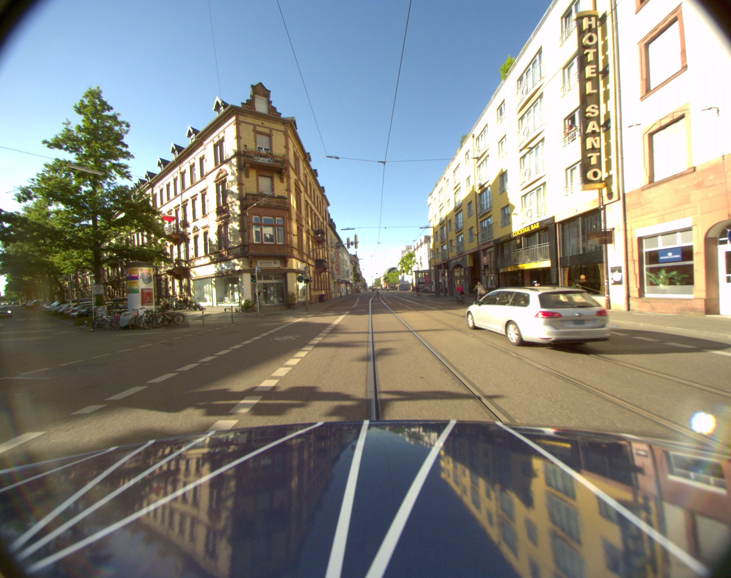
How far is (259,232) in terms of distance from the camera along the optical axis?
21.8m

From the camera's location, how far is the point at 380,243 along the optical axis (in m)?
22.6

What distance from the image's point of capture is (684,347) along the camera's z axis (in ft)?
19.9

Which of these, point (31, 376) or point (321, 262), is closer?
point (31, 376)

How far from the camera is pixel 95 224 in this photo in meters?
20.2

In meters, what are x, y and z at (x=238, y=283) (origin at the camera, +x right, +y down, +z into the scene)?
(-10.51, -0.69, 20.99)

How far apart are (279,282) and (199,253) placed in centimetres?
952

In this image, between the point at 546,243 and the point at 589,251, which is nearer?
the point at 589,251

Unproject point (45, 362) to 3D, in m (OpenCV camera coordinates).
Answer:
(-9.46, 2.07, 7.56)

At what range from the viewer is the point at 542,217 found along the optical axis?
628 inches

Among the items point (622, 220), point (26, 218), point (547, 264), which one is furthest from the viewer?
point (26, 218)

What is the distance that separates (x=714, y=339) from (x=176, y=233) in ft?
120

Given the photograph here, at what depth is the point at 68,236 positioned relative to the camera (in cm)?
1710

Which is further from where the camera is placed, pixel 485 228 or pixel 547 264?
pixel 485 228

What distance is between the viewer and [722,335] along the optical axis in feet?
21.9

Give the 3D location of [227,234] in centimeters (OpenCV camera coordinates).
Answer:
(-1213, -498, 2237)

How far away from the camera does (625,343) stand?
4.15m

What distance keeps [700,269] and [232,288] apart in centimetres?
2894

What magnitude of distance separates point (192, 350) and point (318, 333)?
414 centimetres

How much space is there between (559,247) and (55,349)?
2437 centimetres

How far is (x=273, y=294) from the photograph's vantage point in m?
23.1

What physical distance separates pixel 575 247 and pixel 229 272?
79.4 feet

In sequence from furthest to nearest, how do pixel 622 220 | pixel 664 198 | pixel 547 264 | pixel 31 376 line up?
pixel 547 264 > pixel 622 220 > pixel 664 198 > pixel 31 376
